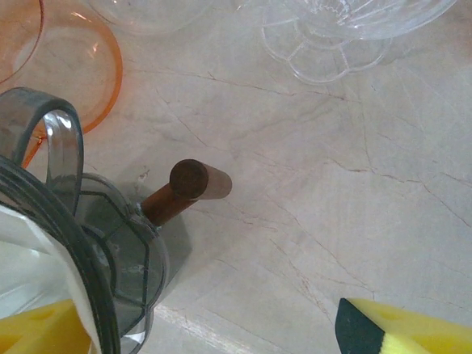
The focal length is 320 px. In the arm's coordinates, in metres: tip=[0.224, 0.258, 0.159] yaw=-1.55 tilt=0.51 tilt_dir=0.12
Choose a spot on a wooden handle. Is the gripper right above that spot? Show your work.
Wooden handle: at (195, 181)
Where the gripper would land: (225, 250)
Error right in the picture ≈ -0.011 m
Error up in the picture ≈ 0.043 m
Picture right, in the arm's axes = (cos(yaw), sin(yaw)) = (cos(-1.55), sin(-1.55)) = (0.021, -1.000)
Picture up, in the arm's axes = (-sin(yaw), cos(yaw)) = (1.000, 0.021)
Move = error right × picture right + error up × picture up = -0.011 × (0.021, -1.000) + 0.043 × (1.000, 0.021) = (0.043, 0.012) m
Target = tip + move = (0.224, 0.258) + (0.043, 0.012) = (0.267, 0.270) m
Distance to move = √(0.043² + 0.012²) = 0.045 m
Lined up (within 0.02 m)? 0.045 ≥ 0.02, so no
